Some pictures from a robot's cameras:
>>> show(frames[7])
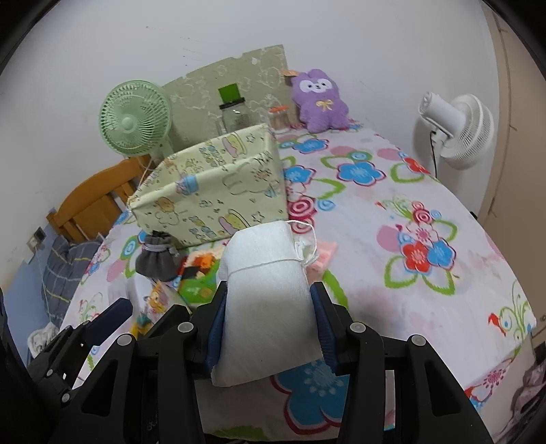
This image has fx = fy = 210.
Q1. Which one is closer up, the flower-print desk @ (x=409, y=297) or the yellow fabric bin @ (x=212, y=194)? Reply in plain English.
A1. The flower-print desk sits closer.

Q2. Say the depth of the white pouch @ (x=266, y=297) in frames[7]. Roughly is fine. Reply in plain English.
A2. Around 10 cm.

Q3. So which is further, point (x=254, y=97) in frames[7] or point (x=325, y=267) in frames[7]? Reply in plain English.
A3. point (x=254, y=97) in frames[7]

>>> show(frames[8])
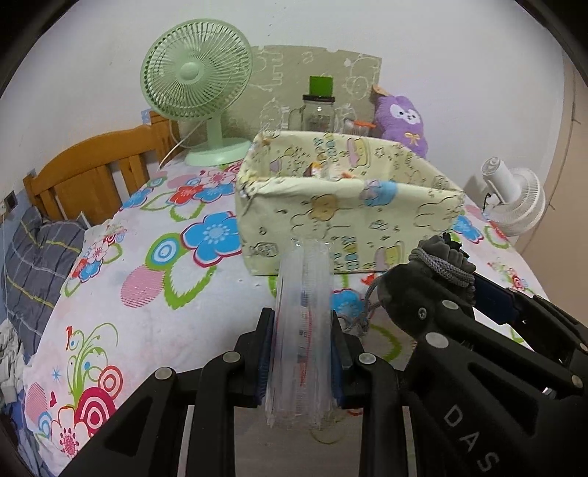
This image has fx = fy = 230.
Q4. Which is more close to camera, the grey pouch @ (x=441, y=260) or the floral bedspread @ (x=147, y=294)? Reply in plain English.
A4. The nearer one is the grey pouch.

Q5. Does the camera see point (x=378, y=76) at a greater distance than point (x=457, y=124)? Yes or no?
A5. no

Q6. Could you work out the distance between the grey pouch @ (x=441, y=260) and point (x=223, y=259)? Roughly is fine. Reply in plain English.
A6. Looks like 20 cm.

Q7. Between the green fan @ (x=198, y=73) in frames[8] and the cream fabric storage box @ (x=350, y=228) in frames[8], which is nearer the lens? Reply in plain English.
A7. The closer one is the cream fabric storage box.

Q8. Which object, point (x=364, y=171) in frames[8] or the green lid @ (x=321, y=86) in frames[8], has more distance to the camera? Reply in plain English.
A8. The green lid @ (x=321, y=86) in frames[8] is farther.

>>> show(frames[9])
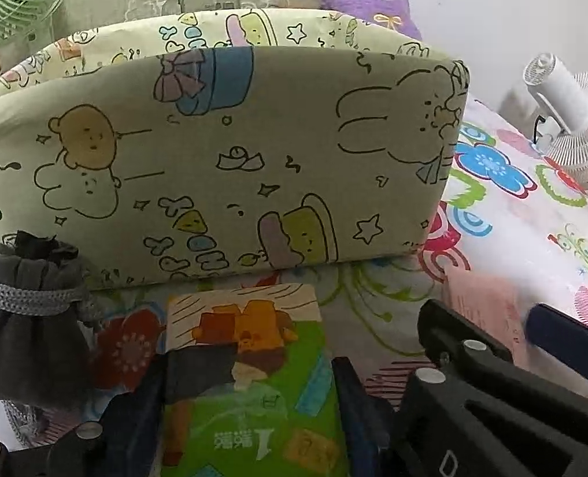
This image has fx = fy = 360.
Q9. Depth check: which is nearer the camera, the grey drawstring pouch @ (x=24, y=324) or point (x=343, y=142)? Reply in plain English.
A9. That would be the grey drawstring pouch @ (x=24, y=324).

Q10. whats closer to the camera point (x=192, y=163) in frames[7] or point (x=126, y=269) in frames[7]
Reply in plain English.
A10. Point (x=126, y=269) in frames[7] is the nearer one.

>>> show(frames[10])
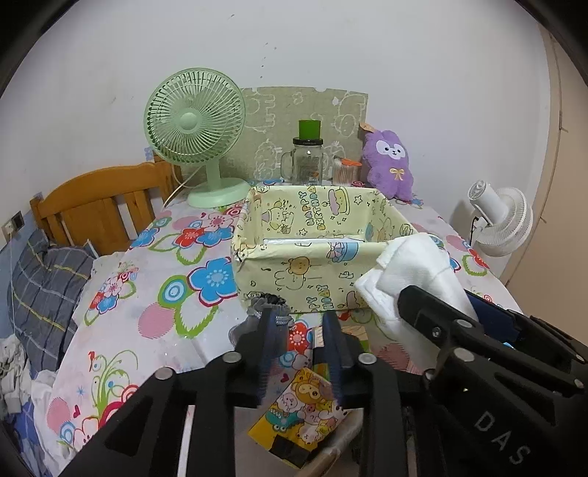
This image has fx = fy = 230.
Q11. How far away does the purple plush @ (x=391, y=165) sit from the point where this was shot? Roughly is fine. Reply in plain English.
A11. It's 52 cm away.

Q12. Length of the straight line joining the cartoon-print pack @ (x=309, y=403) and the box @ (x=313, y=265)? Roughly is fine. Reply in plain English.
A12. Roughly 12 cm.

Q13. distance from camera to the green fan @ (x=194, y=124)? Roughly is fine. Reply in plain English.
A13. Roughly 34 cm.

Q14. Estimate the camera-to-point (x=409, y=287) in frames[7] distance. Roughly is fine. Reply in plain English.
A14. I'd say 16 cm.

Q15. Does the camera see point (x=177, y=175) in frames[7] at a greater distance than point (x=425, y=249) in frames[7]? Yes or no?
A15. yes

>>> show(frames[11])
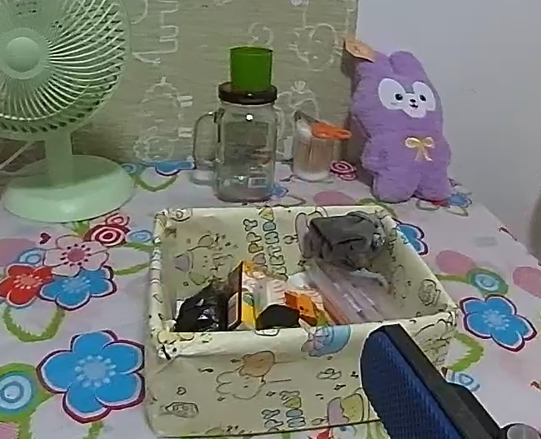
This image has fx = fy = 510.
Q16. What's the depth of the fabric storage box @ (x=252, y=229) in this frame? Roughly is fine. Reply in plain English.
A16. Somewhere near 42 cm.

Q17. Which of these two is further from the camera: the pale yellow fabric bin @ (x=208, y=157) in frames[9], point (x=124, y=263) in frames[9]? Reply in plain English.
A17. The farther one is point (x=124, y=263) in frames[9].

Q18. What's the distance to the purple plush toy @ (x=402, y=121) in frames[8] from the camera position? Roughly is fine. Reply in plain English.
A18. It's 44 cm away.

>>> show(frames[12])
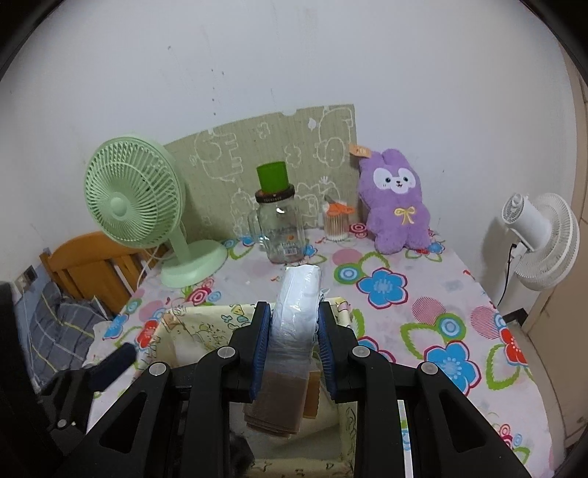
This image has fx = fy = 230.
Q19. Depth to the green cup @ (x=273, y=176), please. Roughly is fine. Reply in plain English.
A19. Depth: 37 cm.

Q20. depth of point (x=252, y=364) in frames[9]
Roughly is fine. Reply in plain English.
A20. I'd say 10 cm.

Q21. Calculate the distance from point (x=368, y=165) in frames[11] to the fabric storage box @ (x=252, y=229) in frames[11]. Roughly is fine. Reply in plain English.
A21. Looks like 32 cm.

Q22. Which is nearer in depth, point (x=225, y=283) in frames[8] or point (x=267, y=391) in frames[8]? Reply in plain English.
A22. Should be point (x=267, y=391) in frames[8].

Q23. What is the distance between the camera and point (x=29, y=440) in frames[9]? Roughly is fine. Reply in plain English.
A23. The camera is 9 cm from point (x=29, y=440) in frames[9].

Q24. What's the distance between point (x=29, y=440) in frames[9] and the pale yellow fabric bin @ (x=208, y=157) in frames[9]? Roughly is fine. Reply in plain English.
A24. About 12 cm.

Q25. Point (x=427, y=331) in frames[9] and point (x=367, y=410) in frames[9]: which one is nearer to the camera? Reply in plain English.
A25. It's point (x=367, y=410) in frames[9].

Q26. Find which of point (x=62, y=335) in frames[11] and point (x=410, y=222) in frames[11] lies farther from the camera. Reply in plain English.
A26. The farther one is point (x=410, y=222) in frames[11].

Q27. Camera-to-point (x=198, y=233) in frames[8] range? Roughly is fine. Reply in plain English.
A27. 26 cm from the camera.

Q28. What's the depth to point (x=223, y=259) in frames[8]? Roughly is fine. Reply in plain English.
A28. I'd estimate 23 cm.

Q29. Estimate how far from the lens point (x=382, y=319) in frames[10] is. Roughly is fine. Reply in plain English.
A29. Estimated at 12 cm.

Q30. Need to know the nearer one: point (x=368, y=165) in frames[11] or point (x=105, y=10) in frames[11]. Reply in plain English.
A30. Pretty sure it's point (x=105, y=10) in frames[11].

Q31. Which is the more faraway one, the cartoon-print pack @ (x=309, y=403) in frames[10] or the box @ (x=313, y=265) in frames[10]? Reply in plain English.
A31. The box is more distant.

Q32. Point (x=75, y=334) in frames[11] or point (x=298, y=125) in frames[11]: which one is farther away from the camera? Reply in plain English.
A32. Point (x=298, y=125) in frames[11] is farther.

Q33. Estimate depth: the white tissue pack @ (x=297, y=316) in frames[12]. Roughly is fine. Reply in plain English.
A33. It's 11 cm away.

